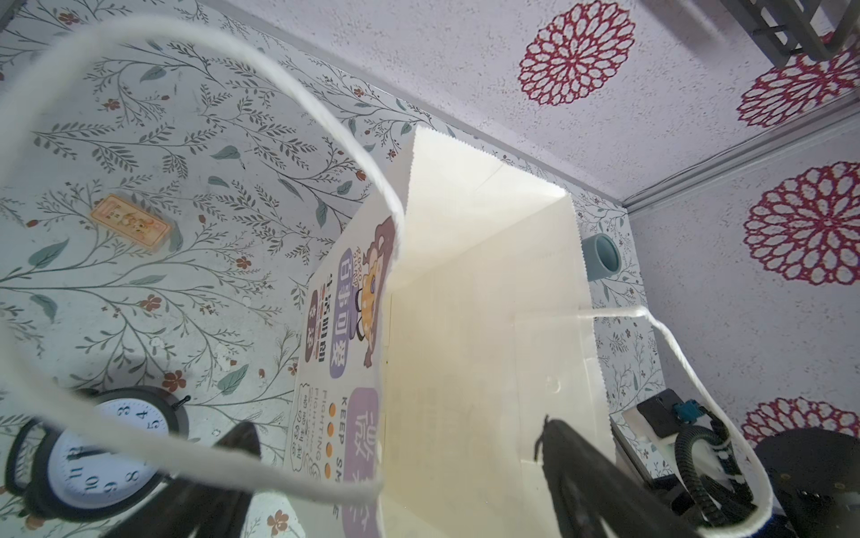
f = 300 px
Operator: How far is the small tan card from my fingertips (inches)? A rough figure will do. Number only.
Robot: 14
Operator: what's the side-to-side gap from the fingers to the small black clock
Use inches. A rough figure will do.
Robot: 9 to the left
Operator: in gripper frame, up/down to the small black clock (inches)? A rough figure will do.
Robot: 6 down
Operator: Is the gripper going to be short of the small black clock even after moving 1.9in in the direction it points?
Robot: Yes.
